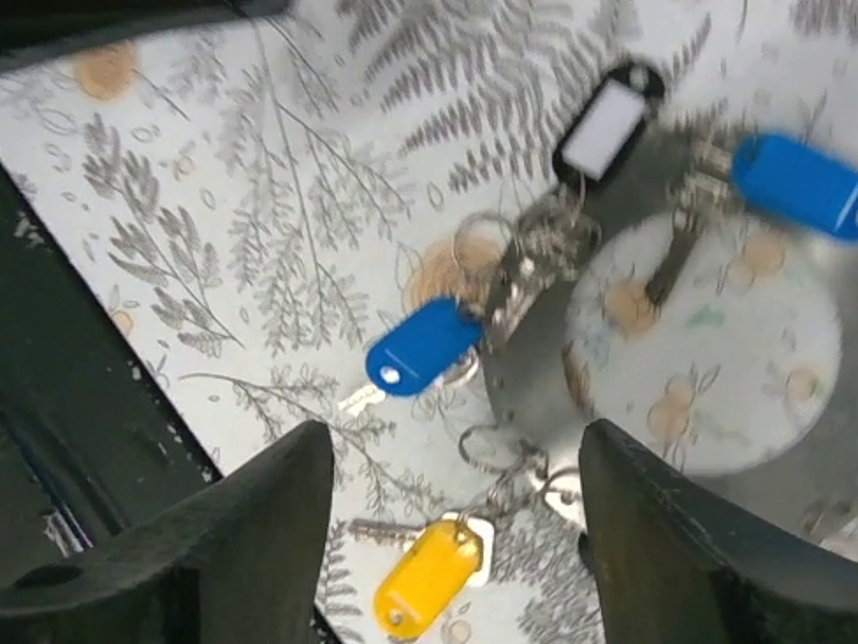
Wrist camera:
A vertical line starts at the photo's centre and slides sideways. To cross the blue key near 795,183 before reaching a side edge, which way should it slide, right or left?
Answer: right
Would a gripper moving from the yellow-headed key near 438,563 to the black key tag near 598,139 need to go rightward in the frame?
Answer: yes
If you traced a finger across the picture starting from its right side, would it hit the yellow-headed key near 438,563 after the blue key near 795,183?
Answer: yes
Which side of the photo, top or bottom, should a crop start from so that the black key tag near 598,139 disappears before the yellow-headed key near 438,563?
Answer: top
